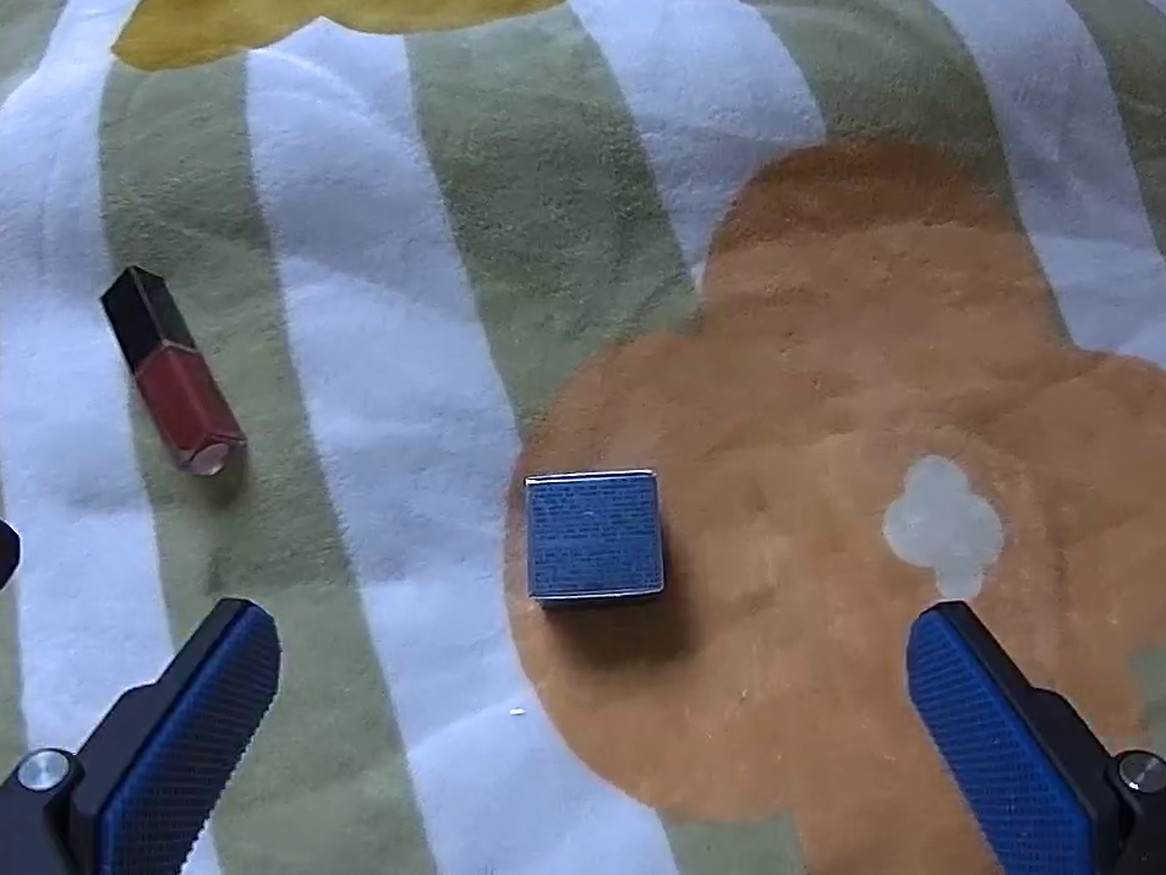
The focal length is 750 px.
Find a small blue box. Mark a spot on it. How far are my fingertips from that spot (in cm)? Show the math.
Where the fingertips would meet: at (593, 602), depth ≈ 12.9 cm
Small blue box: at (589, 524), depth ≈ 20.7 cm
Ahead = object depth − fingertip depth = 20.7 − 12.9 = 7.8 cm
Right of the fingertips ≈ -0.1 cm
Down from the fingertips ≈ -0.1 cm
Total distance = √(ahead² + right² + down²) = √(7.8² + (-0.1)² + (-0.1)²) = 7.8 cm
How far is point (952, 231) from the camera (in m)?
0.26
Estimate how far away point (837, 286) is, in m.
0.25
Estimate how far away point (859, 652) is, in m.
0.20
